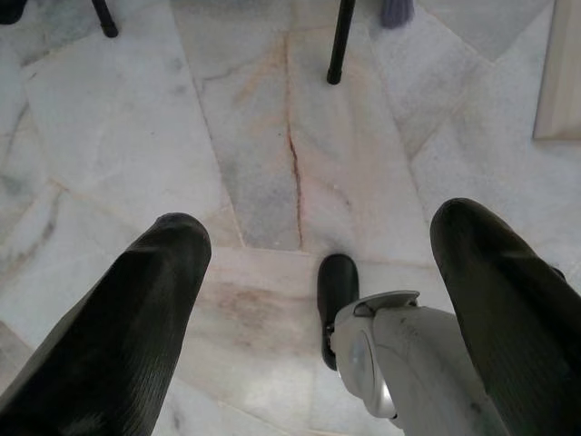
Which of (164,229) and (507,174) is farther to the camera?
(507,174)

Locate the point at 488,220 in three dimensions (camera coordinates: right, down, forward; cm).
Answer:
(4.5, 0.0, 8.5)

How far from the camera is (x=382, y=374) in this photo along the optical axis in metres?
0.261

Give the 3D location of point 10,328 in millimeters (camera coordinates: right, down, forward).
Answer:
(-522, 201, 671)

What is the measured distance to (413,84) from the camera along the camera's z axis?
0.629 metres

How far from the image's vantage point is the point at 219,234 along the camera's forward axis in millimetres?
643

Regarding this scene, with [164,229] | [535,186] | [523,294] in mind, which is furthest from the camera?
[535,186]

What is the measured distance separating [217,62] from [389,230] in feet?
1.382

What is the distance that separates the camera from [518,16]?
0.619 meters

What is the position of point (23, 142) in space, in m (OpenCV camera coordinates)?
(-0.499, -0.142, 0.670)

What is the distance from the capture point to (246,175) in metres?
0.641

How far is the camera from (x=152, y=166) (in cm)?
65.2

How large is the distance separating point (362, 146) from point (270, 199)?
18.2 cm

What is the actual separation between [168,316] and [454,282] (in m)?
0.066

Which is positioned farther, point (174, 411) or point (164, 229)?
point (174, 411)

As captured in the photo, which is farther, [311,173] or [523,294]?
[311,173]

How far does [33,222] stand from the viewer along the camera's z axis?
669mm

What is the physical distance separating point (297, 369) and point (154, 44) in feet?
2.047

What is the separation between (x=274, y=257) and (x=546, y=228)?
464 millimetres

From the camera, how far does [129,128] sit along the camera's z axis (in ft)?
2.149

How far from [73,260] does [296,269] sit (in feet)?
1.329

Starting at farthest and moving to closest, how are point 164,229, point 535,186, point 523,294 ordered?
point 535,186
point 164,229
point 523,294

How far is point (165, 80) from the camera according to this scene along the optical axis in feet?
2.136
